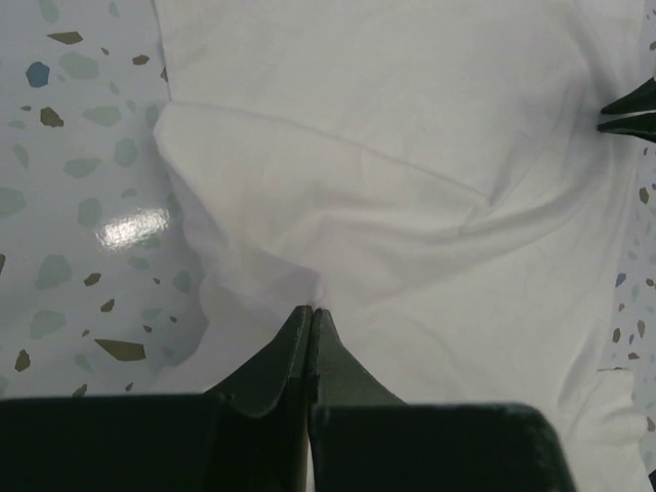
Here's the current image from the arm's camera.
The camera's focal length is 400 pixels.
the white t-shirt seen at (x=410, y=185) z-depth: 13.2 inches.
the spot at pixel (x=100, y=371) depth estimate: 10.4 inches.
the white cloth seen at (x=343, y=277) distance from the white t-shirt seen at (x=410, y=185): 3.8 inches.
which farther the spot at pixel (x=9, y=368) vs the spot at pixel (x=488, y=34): The spot at pixel (x=488, y=34).
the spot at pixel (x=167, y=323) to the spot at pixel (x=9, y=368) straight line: 3.7 inches.
